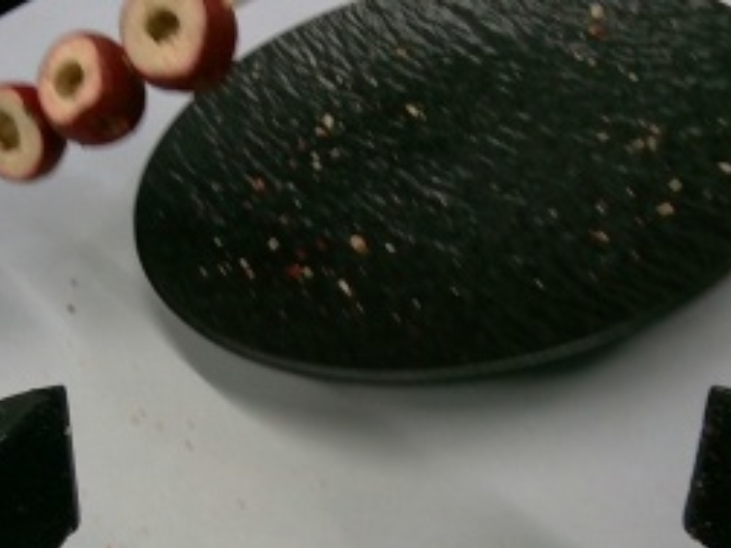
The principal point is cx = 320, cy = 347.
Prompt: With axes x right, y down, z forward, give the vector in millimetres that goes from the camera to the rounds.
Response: (-63, -74, 174)

